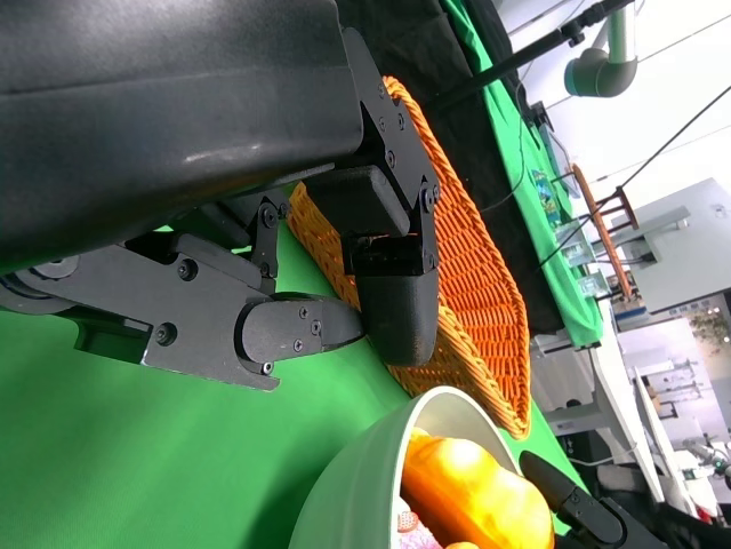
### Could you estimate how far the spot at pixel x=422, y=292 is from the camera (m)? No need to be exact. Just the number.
0.15

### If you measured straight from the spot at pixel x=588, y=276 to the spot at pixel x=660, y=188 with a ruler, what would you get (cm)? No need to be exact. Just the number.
121

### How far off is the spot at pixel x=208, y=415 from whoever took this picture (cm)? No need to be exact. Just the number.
23

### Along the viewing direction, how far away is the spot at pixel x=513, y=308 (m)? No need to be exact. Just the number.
0.49

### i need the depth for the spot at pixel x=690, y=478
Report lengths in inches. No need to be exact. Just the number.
97

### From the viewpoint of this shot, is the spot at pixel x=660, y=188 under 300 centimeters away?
Yes.

